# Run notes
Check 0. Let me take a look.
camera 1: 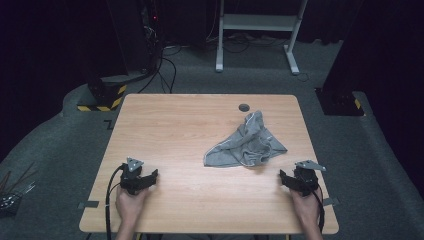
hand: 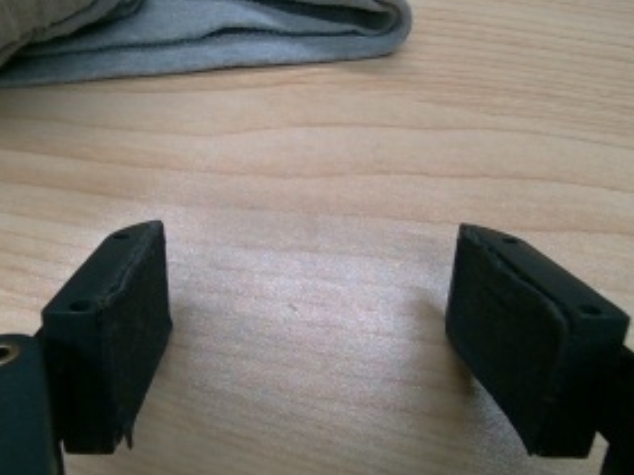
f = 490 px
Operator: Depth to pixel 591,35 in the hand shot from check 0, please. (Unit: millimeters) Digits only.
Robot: 167
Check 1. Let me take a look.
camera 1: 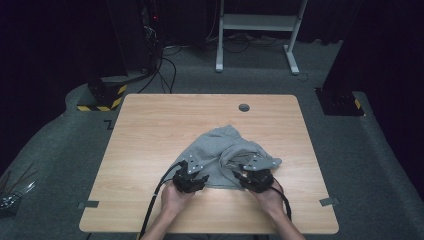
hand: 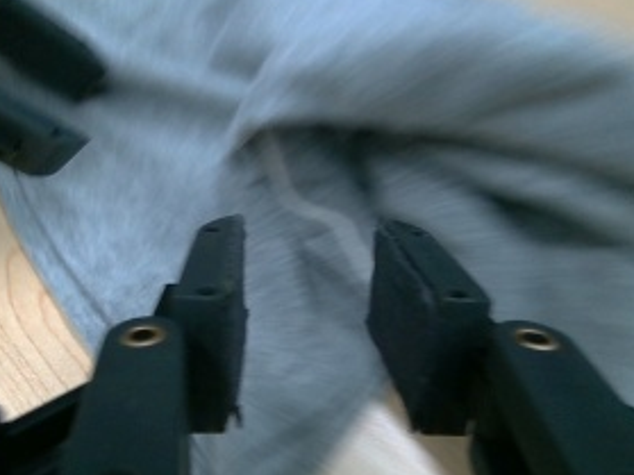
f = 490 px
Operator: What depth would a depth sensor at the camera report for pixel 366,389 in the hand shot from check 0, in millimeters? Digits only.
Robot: 104
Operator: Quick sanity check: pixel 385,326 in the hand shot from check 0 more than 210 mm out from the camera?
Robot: No.
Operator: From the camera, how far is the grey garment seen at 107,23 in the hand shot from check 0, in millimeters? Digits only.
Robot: 143
